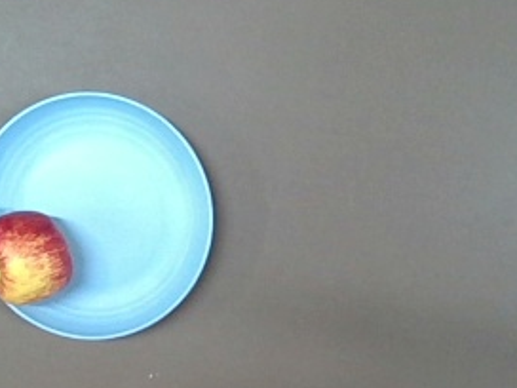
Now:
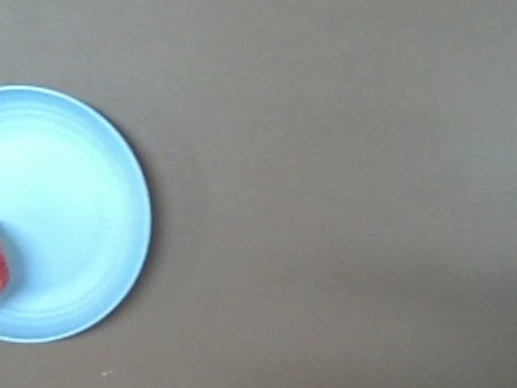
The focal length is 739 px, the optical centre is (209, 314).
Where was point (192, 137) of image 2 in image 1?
[260, 153]
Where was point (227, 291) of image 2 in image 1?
[281, 304]
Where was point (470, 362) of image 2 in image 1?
out of view
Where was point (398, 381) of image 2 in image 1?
out of view
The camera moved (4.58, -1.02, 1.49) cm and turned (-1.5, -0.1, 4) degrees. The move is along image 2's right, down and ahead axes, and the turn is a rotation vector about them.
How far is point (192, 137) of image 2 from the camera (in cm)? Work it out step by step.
Match in image 1: (260, 153)
Lens distortion: small
Corrected for the turn = (260, 153) rotated by (1.5, 0.1, -4) degrees = (250, 129)
Shift in x = 250 - 192 = 58 px
Pixels from centre = 250 - 209 = 41 px
Depth = (focal length * move right - pixels from centre * move ahead) / shift = (739 * 4.58 - 41 * 1.49) / 58 = (3384.62 - 61.09) / 58 = 3323.53 / 58 = 57.3 cm
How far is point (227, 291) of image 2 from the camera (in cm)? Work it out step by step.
Match in image 1: (281, 304)
Lens distortion: small
Corrected for the turn = (281, 304) rotated by (1.5, 0.1, -4) degrees = (281, 280)
Shift in x = 281 - 227 = 54 px
Pixels from centre = 281 - 209 = 72 px
Depth = (focal length * move right - pixels from centre * move ahead) / shift = (739 * 4.58 - 72 * 1.49) / 54 = (3384.62 - 107.28) / 54 = 3277.34 / 54 = 60.7 cm
